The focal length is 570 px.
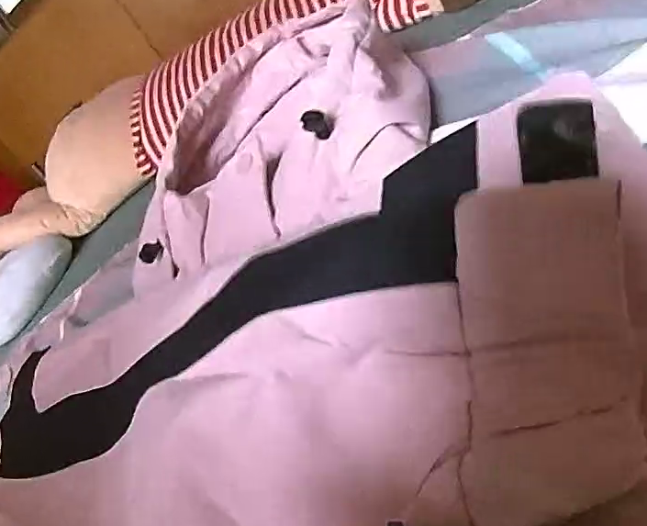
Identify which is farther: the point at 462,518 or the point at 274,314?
the point at 274,314

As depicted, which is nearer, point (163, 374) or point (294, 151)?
point (163, 374)

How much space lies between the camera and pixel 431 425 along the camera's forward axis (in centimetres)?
14.0

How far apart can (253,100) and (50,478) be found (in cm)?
42.6

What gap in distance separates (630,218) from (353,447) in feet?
0.394

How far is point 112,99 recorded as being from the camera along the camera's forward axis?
1001 mm

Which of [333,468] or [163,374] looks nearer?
[333,468]

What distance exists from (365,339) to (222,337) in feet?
0.231

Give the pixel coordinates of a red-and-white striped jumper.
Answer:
[291,10]

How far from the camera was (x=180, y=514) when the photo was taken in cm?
17.3

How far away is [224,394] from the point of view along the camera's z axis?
189mm

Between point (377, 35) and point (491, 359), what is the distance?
0.384m

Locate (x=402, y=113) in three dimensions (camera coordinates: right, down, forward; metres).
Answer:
(0.048, -0.100, 0.366)

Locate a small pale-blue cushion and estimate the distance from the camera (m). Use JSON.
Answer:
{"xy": [16, 285], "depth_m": 0.896}

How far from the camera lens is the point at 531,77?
0.422 m

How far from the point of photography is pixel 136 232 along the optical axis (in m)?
0.807

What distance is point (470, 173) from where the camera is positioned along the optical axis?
223 mm

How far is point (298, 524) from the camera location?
149 mm

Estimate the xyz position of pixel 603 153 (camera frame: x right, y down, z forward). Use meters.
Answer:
(0.106, -0.048, 0.202)
